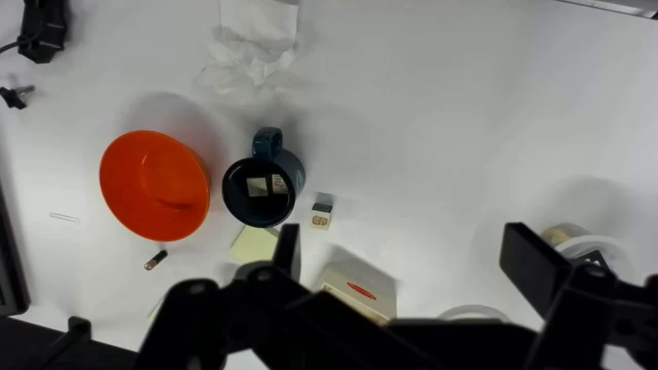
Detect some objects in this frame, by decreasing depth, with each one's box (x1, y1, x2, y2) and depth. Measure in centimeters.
- black plastic device: [0, 191, 29, 316]; 73.1 cm
- yellow sticky note: [231, 226, 278, 263]; 63.8 cm
- orange bowl: [100, 131, 210, 242]; 63.1 cm
- white cardboard box: [315, 258, 397, 325]; 60.1 cm
- black thumb screw: [0, 85, 35, 109]; 59.5 cm
- small wooden stamp: [311, 203, 333, 230]; 58.6 cm
- dark blue mug: [222, 127, 305, 228]; 57.0 cm
- crumpled white tissue: [200, 0, 298, 102]; 53.4 cm
- black plastic device: [17, 0, 68, 64]; 53.3 cm
- white round container: [556, 235, 637, 284]; 49.6 cm

